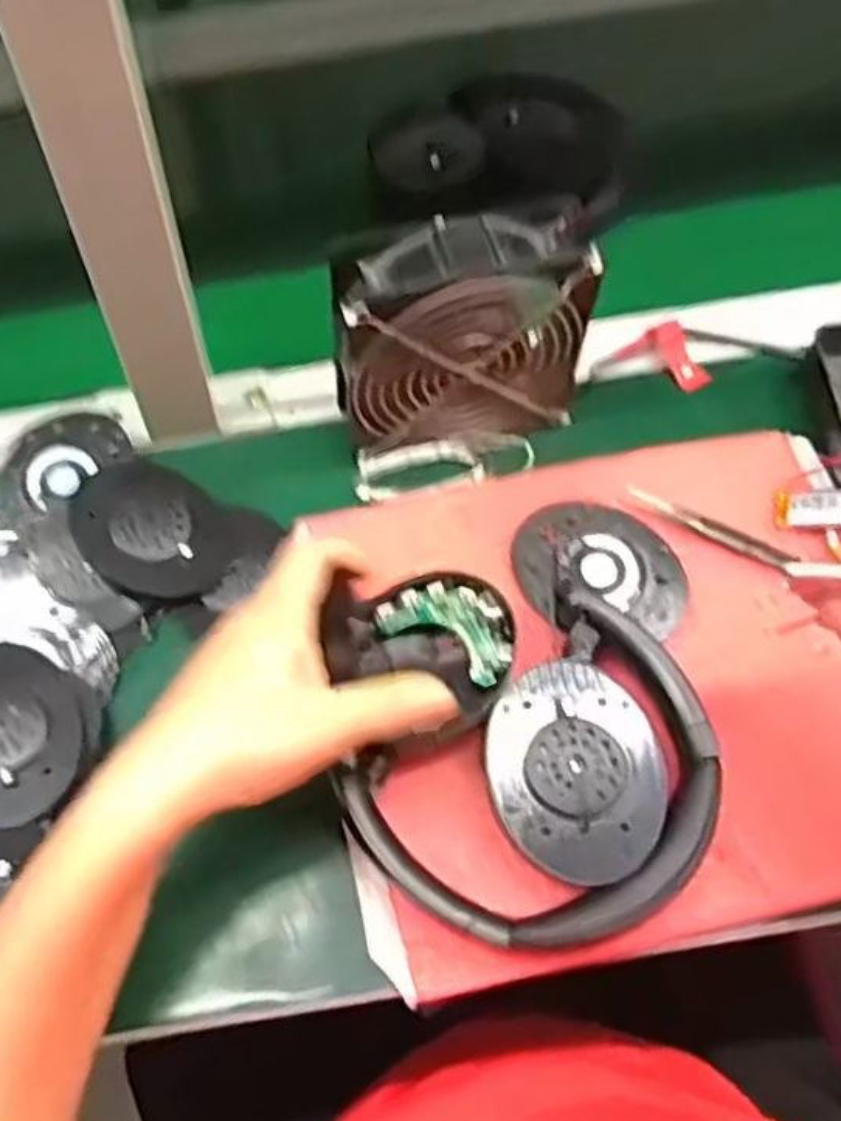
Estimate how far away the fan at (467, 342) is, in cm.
45.9
